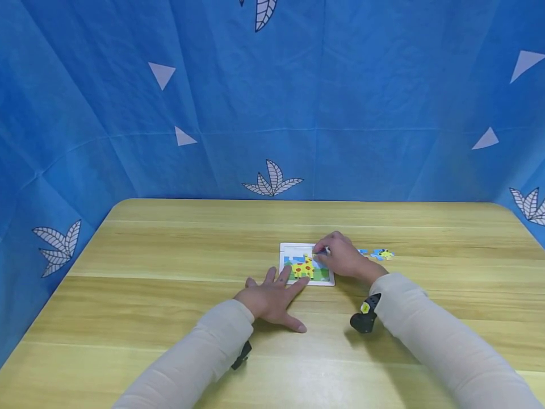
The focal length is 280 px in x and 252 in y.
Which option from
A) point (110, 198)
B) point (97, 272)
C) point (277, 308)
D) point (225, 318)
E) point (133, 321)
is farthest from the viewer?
point (110, 198)

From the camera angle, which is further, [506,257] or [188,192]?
[188,192]

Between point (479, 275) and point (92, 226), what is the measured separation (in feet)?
2.799

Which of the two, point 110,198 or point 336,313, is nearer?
point 336,313

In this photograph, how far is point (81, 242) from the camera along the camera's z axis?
2.057 ft

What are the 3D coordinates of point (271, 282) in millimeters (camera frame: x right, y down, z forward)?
(-1, 161, 516)

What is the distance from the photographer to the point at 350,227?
64.8cm

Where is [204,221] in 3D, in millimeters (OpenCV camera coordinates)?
(-169, 48, 677)

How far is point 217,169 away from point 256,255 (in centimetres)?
24.9

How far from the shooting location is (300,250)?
1.987ft

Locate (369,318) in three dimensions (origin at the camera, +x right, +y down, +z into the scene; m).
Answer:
(0.150, 0.196, 0.432)

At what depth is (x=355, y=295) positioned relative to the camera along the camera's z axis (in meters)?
0.531

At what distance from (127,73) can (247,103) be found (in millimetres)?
233

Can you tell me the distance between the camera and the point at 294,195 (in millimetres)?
728

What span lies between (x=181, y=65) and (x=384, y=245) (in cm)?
56.8

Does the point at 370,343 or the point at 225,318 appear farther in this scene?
the point at 370,343

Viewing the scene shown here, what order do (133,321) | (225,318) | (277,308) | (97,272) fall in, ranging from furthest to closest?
1. (97,272)
2. (133,321)
3. (277,308)
4. (225,318)

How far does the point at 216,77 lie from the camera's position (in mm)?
502

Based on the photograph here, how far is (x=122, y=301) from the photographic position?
0.525 meters

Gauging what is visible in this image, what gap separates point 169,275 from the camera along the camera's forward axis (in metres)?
0.567

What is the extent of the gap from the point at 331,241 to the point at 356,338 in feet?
0.616

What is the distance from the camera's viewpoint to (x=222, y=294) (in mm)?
533

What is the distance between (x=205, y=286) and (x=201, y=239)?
0.425 ft
